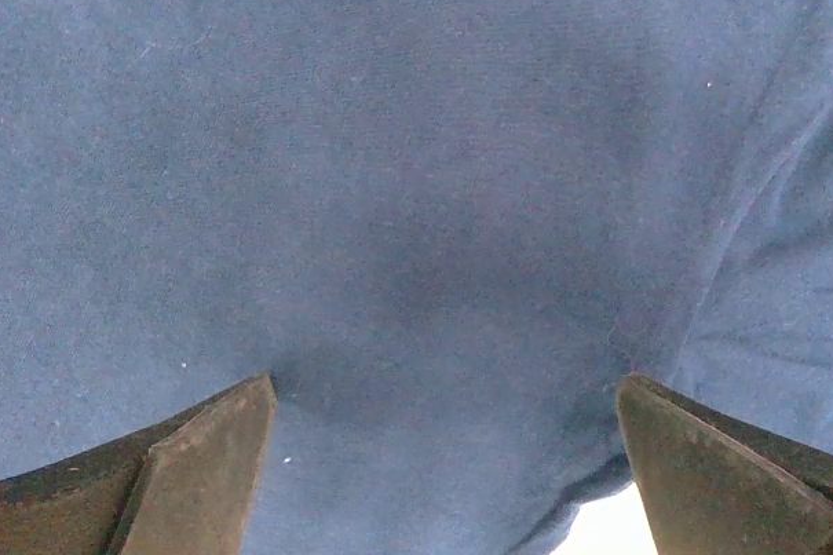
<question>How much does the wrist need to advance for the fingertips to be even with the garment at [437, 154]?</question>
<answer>~3.4cm</answer>
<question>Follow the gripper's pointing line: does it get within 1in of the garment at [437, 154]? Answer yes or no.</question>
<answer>no</answer>
